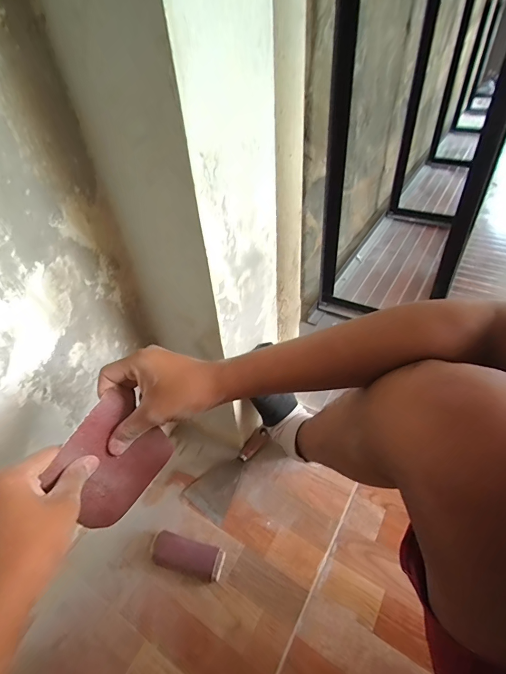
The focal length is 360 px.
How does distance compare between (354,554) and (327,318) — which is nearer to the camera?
(354,554)

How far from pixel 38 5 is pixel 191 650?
76.1cm

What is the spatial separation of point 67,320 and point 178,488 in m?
0.386

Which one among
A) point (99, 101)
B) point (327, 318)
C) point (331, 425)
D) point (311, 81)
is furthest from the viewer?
point (327, 318)

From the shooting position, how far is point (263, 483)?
664 mm

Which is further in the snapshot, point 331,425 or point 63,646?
point 63,646

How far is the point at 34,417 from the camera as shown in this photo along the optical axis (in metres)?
0.451

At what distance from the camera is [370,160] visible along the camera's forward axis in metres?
1.208

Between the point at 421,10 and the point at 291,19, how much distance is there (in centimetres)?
94.1

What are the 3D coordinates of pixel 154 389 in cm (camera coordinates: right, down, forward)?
(-9.3, 5.0, 34.0)

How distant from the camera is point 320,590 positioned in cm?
54.5

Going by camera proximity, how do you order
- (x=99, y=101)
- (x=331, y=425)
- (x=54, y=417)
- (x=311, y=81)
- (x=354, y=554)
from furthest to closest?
(x=311, y=81)
(x=354, y=554)
(x=54, y=417)
(x=331, y=425)
(x=99, y=101)

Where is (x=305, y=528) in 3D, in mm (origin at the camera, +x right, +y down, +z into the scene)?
(90, 327, 609)

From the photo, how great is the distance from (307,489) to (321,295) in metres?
0.556

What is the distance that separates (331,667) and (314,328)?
2.299ft

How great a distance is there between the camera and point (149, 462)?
0.368 metres

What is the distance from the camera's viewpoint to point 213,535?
60.6 centimetres

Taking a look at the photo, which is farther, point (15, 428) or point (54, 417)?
point (54, 417)

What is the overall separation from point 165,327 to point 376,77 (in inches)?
38.09

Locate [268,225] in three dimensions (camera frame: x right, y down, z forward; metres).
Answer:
(0.022, -0.158, 0.503)

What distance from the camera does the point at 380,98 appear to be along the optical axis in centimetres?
108.4

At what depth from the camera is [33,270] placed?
0.387m

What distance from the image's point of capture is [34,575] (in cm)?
23.6
